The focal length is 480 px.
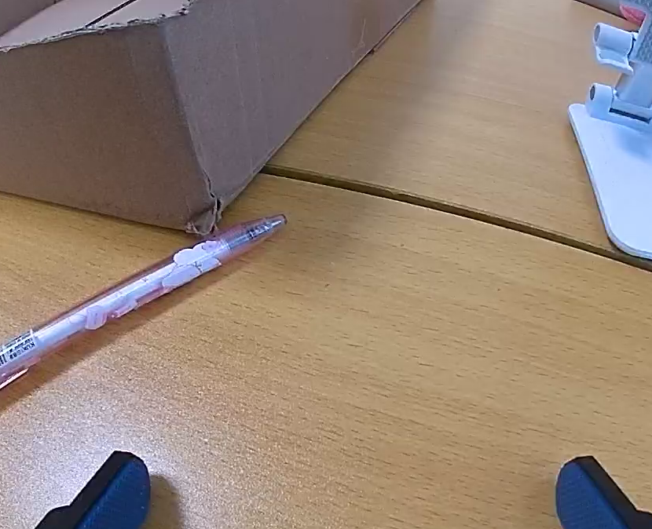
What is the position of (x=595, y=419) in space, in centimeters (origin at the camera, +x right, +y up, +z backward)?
(7.6, -4.2, -11.6)

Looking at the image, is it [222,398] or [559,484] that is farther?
[222,398]

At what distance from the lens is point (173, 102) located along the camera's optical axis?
126 millimetres

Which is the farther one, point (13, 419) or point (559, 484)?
point (13, 419)

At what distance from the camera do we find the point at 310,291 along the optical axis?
151mm

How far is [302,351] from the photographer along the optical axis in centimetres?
13.7

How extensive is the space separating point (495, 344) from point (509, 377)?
0.46 inches

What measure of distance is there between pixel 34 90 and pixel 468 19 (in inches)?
12.12

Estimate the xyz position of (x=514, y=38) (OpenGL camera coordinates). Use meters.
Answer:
(0.132, 0.167, -0.304)

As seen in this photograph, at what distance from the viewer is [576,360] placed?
5.11 inches

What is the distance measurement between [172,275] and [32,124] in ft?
0.272

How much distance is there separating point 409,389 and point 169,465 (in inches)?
2.67

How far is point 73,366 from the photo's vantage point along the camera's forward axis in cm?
13.5

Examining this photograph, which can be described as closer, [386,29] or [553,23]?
[386,29]

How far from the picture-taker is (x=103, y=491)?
0.084 meters

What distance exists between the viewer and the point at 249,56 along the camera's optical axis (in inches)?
5.86

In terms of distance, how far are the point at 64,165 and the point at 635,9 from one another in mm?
237

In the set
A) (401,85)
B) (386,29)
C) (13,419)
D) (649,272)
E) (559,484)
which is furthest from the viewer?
(386,29)

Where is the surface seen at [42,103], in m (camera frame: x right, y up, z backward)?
(-0.098, 0.058, -0.141)

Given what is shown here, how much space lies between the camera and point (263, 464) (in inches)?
4.49

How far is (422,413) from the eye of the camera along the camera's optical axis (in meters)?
0.122

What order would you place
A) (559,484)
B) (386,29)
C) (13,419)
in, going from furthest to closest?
(386,29), (13,419), (559,484)

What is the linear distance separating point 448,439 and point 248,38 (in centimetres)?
13.4
